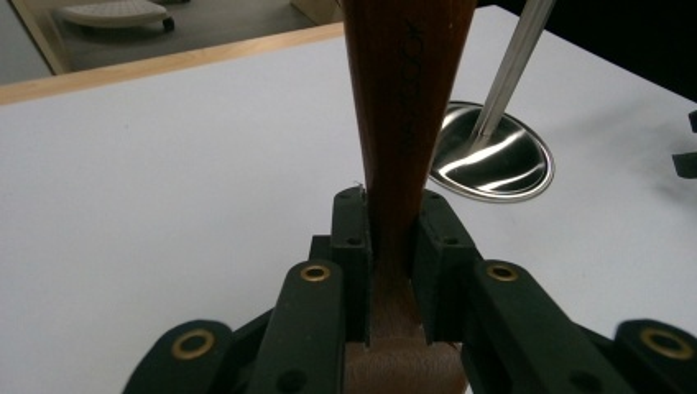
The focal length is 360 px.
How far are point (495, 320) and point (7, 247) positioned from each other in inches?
11.96

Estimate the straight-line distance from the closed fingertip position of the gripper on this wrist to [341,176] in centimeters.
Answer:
19.4

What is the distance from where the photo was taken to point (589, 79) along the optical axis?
462 millimetres

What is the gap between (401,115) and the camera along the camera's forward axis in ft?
0.234

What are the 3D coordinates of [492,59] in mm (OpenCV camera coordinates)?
(191, -183, 473)

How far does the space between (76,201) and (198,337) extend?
27.0 centimetres

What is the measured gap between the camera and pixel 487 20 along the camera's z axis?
0.559 meters

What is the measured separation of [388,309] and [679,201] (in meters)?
0.367

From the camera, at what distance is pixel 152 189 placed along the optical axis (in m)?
0.276

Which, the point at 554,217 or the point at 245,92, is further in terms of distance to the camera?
the point at 245,92

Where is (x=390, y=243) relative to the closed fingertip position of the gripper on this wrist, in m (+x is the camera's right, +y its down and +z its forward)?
(0.001, 0.005, -0.021)

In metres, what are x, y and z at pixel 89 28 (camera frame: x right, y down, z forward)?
(-1.177, -0.767, 1.607)

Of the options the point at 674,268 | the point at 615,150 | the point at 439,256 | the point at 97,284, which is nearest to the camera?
the point at 439,256

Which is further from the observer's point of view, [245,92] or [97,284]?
[245,92]

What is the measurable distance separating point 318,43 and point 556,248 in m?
0.359

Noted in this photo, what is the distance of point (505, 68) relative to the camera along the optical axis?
0.996 ft

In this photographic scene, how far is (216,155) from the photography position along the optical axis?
12.09 inches

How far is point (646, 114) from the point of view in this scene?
419mm

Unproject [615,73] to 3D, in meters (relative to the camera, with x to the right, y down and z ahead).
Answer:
(0.362, -0.169, 0.480)

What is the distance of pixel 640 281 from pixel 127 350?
1.142 ft

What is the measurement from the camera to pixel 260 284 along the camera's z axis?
0.764 ft

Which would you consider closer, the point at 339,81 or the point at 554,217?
the point at 554,217

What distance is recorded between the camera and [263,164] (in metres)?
0.305

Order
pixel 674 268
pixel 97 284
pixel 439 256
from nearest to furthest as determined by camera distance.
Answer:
1. pixel 439 256
2. pixel 97 284
3. pixel 674 268

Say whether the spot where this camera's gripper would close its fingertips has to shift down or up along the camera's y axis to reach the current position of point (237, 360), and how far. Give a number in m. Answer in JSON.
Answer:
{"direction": "down", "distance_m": 0.020}

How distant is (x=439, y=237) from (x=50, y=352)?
0.231m

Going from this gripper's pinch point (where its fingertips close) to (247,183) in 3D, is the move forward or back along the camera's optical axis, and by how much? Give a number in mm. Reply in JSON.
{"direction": "forward", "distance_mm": 176}
